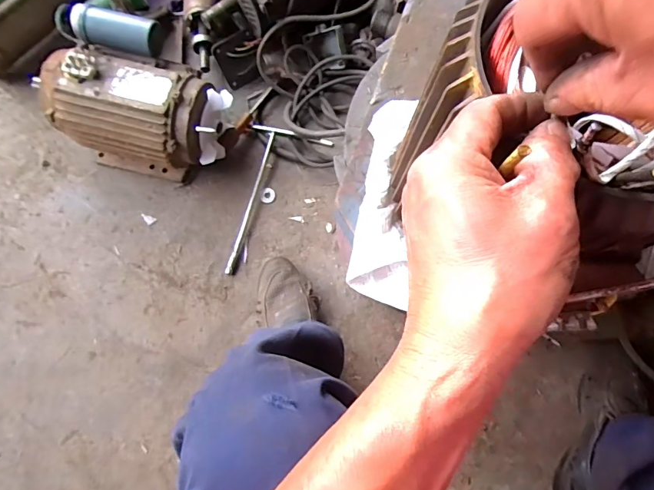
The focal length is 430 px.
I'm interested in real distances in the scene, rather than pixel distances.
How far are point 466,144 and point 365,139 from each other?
0.276 m

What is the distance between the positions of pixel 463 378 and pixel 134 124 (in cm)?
65.0

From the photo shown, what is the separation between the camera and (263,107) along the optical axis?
0.826 m

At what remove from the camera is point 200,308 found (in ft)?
2.410

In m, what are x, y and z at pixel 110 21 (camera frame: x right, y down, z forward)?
(-0.315, -0.324, 0.621)

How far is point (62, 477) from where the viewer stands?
2.167 feet

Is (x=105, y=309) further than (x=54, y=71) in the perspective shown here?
Yes

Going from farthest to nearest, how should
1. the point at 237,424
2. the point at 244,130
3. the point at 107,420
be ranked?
the point at 244,130 → the point at 107,420 → the point at 237,424

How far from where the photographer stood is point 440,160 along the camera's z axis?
0.173 meters

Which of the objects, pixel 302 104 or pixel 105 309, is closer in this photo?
pixel 105 309

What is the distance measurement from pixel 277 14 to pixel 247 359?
0.656m

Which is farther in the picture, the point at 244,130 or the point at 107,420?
the point at 244,130

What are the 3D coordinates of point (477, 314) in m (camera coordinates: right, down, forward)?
(0.056, 0.026, 0.160)

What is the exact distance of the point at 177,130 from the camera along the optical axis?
66.3 centimetres

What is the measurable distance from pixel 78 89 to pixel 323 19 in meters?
0.431

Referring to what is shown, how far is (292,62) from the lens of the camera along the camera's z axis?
81.1cm

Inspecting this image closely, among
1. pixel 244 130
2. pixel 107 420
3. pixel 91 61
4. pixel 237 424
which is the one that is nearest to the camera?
pixel 237 424

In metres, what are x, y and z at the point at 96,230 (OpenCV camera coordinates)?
(-0.404, -0.025, 0.752)

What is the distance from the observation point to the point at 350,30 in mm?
814

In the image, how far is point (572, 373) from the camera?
0.731 m

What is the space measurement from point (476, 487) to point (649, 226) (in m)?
0.611

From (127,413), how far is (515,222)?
723mm

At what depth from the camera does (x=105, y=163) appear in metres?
0.774
